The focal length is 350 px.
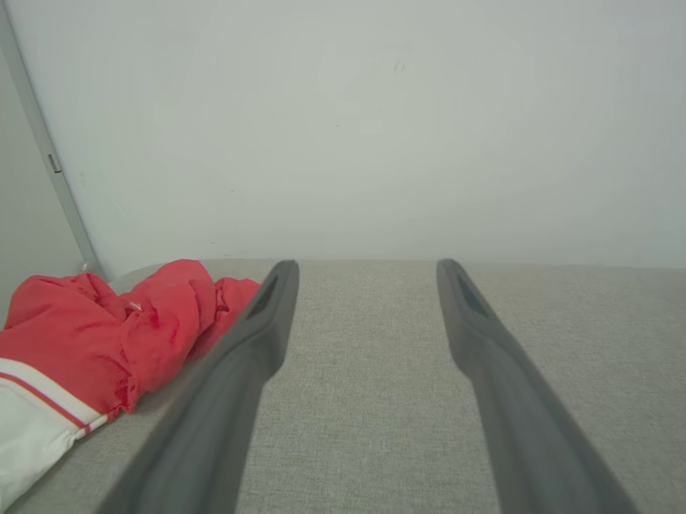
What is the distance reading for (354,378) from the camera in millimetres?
285

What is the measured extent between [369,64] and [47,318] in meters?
0.516

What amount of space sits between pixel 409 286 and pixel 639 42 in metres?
0.523

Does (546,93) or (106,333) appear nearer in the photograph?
(106,333)

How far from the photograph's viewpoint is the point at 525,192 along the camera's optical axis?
59.4cm

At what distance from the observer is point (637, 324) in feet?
1.030

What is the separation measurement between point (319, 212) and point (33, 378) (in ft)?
1.574

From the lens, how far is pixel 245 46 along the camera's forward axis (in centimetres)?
56.5

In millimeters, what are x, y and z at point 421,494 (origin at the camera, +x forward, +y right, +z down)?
(204, 47, 141)

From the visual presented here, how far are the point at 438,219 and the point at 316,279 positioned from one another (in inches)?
12.08

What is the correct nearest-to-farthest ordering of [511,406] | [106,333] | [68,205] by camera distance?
[511,406]
[106,333]
[68,205]

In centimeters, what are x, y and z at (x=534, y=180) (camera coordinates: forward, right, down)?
(58.2, 33.7, -13.6)

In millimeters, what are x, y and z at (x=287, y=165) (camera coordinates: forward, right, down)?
(646, -100, -166)

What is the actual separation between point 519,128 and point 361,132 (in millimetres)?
266

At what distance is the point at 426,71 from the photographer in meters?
0.536

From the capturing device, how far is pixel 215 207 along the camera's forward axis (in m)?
0.710

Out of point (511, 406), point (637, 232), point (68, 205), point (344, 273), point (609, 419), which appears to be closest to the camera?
point (511, 406)

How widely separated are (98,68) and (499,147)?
70.1cm

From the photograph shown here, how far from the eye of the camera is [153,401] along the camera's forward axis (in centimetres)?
28.5

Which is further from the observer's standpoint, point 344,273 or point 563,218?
point 563,218

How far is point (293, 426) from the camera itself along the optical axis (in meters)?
0.252

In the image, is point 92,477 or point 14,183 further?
point 14,183

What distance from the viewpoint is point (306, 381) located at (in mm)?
287
